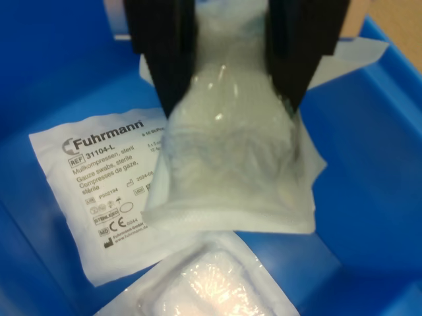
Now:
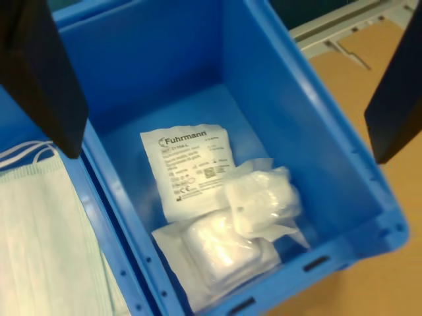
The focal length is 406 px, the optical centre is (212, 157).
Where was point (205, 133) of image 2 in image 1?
[141, 123]
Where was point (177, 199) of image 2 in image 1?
[105, 245]
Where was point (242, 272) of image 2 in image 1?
out of view
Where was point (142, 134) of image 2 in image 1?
[32, 137]
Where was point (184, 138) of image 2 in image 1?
[106, 136]
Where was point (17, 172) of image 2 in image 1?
out of view
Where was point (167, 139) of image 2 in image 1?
[77, 141]
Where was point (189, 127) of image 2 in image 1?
[113, 116]
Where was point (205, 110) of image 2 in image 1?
[136, 88]
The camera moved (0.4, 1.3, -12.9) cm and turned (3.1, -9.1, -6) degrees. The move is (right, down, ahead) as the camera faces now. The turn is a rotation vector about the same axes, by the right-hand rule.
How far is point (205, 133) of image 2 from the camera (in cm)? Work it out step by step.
Match in image 1: (141, 123)
Lens distortion: small
Corrected for the turn = (141, 123) rotated by (-3.1, 9.1, 6) degrees = (209, 142)
Disparity in y = 142 − 133 = 9 px, too small to triangulate
Depth ≈ 34.3 cm
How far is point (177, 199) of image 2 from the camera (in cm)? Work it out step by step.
Match in image 1: (105, 245)
Lens distortion: small
Corrected for the turn = (105, 245) rotated by (-3.1, 9.1, 6) degrees = (161, 257)
Disparity in y = 257 − 199 = 58 px
Pixels from centre = 257 − 157 = 100 px
Depth = (focal length × move down − pixels from centre × move ahead) ÷ disparity = (406 × 1.3 − 100 × (-12.9)) ÷ 58 = (527.8 − (-1290)) ÷ 58 = 1817.8 ÷ 58 = 31.3 cm
